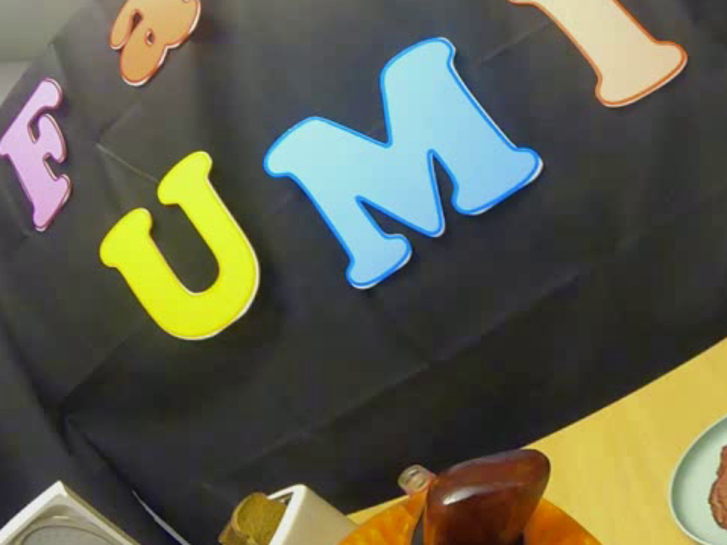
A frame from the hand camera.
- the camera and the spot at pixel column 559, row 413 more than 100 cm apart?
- no
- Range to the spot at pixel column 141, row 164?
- 84.1 cm
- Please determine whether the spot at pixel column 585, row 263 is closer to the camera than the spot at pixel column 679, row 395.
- no
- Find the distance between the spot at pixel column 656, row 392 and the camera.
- 55.2 cm
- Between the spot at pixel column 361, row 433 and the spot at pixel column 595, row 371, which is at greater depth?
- the spot at pixel column 361, row 433
